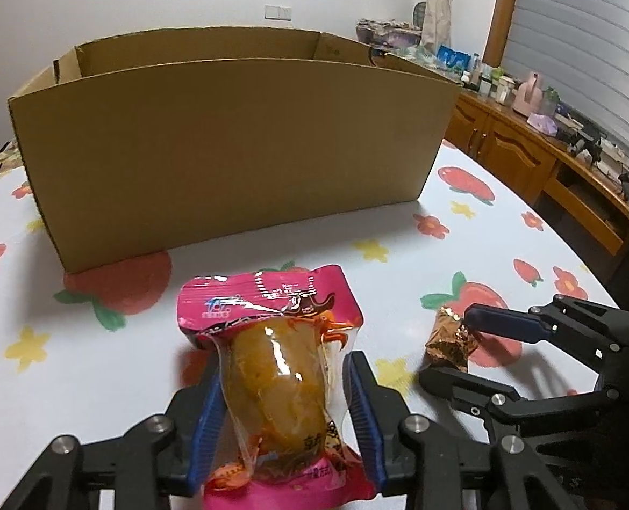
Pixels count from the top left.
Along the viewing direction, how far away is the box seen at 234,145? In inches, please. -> 6.9 inches.
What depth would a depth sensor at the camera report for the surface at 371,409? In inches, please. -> 3.3 inches.
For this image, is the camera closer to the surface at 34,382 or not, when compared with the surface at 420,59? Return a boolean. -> True
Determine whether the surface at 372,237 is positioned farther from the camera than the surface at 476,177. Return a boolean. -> False
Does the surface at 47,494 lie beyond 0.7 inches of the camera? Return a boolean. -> True
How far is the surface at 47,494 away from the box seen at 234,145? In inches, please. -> 7.0 inches.
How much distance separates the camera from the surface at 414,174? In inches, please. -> 10.9 inches.
